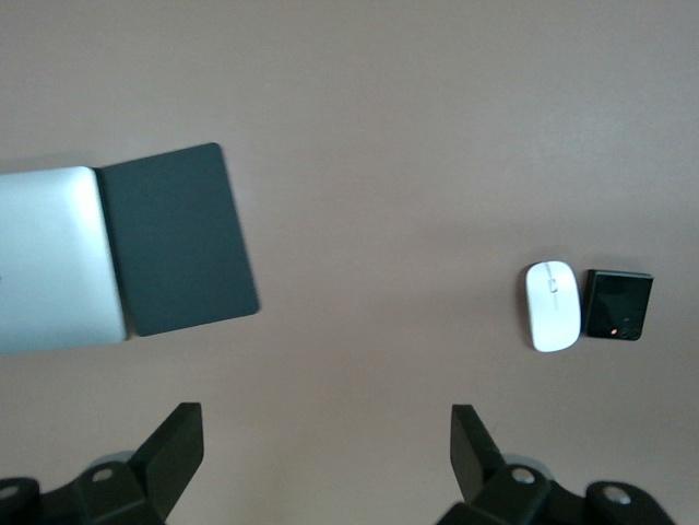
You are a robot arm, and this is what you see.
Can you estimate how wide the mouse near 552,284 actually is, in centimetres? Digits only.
6.0
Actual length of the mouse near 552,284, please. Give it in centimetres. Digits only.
10.8
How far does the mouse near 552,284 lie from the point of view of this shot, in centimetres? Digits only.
49.9
